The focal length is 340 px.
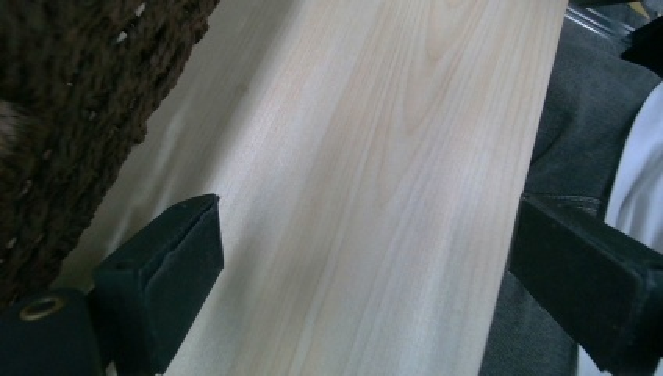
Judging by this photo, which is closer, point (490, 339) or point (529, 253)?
point (529, 253)

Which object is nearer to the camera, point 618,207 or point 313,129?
point 313,129

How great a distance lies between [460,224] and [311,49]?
111 mm

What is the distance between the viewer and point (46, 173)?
3.85 inches

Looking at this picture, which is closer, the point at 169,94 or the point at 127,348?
the point at 127,348

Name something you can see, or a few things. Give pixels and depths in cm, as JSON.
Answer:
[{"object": "basket wall", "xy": [71, 118], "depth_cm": 10.0}]

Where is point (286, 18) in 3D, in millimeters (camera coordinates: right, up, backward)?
(-22, 82, -163)

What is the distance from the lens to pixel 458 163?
171 mm

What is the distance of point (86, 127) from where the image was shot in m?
0.107

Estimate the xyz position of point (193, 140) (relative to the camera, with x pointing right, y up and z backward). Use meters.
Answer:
(-0.059, 0.020, -0.144)

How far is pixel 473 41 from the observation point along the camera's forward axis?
0.187 meters

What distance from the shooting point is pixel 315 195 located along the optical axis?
152 mm

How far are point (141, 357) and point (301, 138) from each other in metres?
0.109

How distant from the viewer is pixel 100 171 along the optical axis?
0.121 metres

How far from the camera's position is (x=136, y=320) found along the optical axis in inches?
2.40

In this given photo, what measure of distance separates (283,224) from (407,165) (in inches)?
2.59

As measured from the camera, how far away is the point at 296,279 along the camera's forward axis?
14.4 centimetres

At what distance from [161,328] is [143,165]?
92mm
